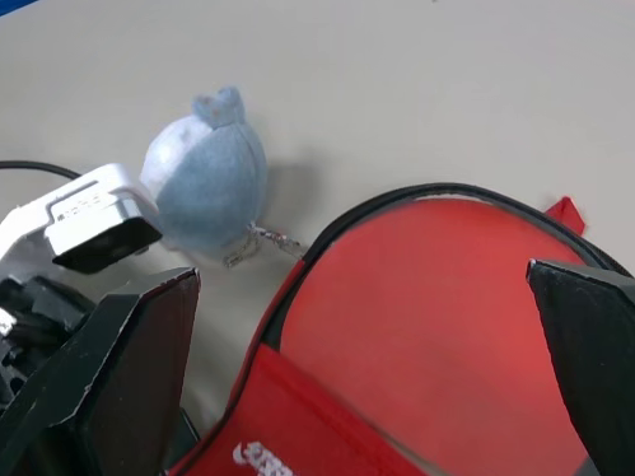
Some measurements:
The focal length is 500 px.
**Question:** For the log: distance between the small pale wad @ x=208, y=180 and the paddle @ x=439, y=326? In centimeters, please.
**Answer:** Straight line: 14.0 centimeters.

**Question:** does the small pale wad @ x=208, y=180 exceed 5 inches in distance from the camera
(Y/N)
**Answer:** Y.

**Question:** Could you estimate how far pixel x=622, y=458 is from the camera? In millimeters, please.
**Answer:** Its depth is about 75 millimeters.

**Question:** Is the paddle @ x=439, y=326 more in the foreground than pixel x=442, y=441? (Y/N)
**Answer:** N.

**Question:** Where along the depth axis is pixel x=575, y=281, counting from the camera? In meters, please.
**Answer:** I'd estimate 0.086 meters.

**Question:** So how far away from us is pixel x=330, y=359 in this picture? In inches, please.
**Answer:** That's 9.3 inches.

